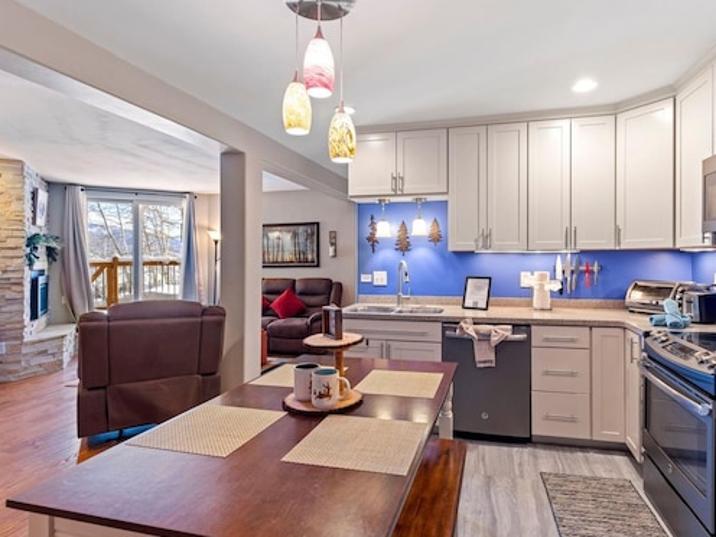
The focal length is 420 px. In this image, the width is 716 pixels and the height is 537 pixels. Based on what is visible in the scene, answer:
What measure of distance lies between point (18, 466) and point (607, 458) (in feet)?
12.9

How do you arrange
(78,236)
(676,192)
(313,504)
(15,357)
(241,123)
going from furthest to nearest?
(78,236)
(15,357)
(241,123)
(676,192)
(313,504)

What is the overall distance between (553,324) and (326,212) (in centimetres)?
426

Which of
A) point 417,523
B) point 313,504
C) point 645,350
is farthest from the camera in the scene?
point 645,350

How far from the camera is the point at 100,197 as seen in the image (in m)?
6.82

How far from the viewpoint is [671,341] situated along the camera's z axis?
1.96m

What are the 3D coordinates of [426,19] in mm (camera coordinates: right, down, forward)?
(328, -1167, 1943)

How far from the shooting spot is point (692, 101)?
2.46 m

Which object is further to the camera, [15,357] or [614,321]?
[15,357]

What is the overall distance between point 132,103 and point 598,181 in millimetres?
3157

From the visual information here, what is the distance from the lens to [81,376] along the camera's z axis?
315cm

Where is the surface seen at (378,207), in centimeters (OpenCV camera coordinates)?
(22, -61, 414)

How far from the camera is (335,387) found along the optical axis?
4.54 ft

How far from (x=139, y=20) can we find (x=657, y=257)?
3706 millimetres

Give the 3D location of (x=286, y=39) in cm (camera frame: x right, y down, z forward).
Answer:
(-35, -116, 216)

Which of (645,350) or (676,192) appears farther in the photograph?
(676,192)

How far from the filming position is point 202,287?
24.7 feet

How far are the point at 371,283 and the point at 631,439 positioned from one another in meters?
2.45

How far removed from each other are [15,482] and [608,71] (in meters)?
4.43

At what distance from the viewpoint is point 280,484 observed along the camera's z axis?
0.94 m

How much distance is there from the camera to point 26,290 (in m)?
5.20

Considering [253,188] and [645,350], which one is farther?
[253,188]

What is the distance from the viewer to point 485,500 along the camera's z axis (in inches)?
90.7
